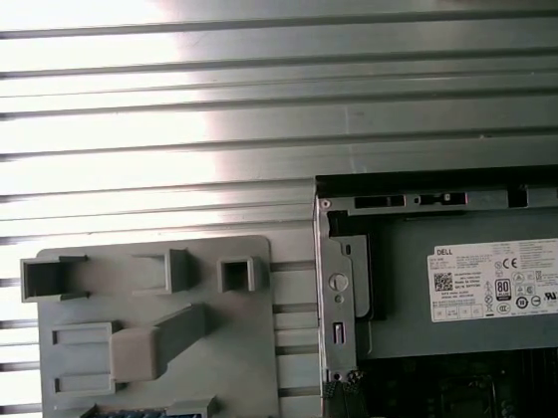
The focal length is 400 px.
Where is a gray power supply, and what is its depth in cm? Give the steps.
Pixel: (468, 289)
Edge pixels: (467, 214), (475, 351)
Span in pixels = √((475 − 467)² + (351 − 214)²) = 137 px
Actual span ≈ 7.7 cm
Distance = focal length × actual span ÷ span in pixels = 400 × 7.7 ÷ 137 = 22.5 cm
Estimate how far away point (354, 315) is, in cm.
20.7
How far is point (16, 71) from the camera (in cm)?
37.8
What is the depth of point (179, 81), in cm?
37.9
